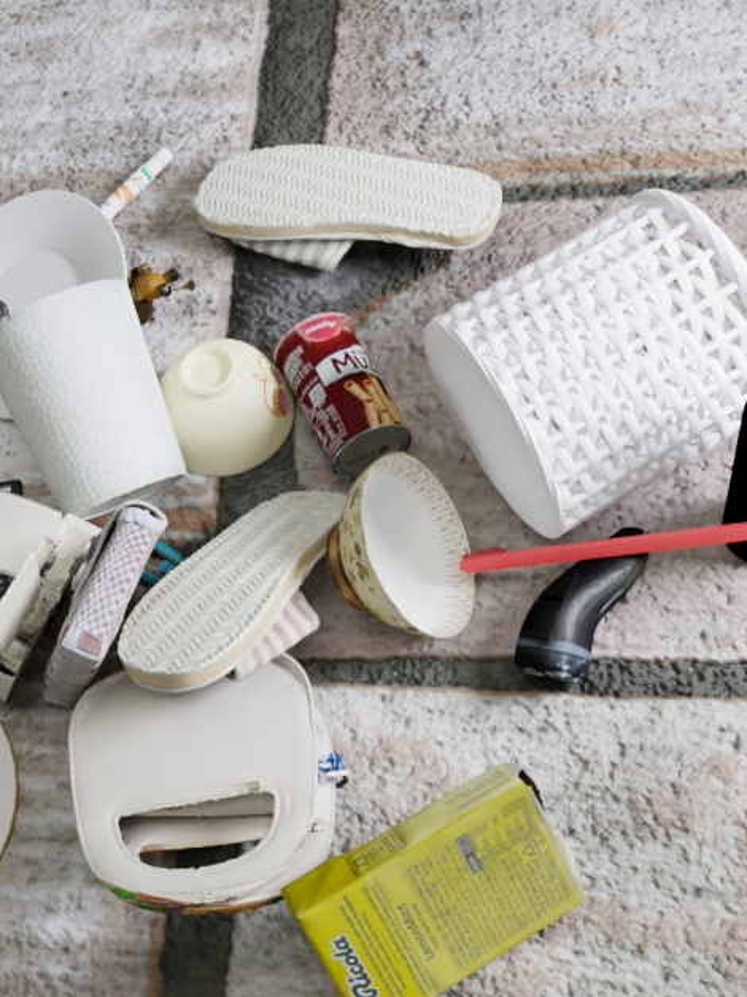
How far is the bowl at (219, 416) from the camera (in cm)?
120.4
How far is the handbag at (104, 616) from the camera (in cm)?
108.7
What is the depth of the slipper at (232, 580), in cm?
108.2
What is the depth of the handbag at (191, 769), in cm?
103.7
